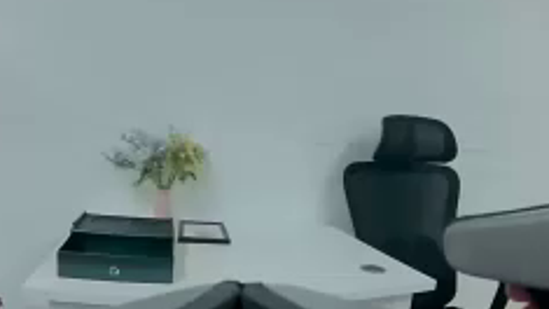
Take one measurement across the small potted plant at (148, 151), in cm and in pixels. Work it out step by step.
Physical span ≈ 23.8 cm
Edge pixels: (128, 131), (179, 182)
Span in the image = √((179 - 128)² + (182 - 131)²) = 72 px
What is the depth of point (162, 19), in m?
1.224
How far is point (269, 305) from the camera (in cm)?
9.4
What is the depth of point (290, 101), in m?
1.296
